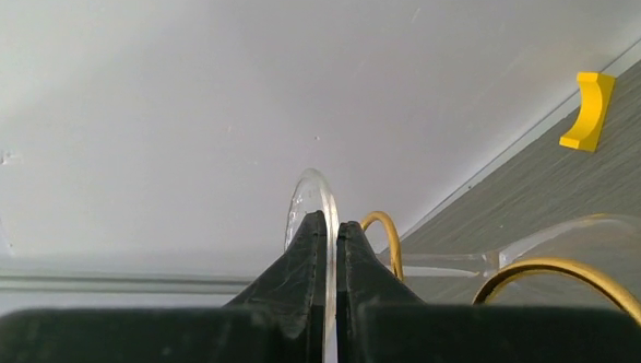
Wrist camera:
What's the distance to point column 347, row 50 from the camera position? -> ~43.4 cm.
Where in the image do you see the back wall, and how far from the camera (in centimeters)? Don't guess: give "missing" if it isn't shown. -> column 151, row 45, 41.3 cm
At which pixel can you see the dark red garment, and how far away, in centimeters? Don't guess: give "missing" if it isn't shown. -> missing
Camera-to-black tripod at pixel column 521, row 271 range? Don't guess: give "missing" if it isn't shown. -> missing
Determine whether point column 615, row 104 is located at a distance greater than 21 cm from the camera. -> Yes.
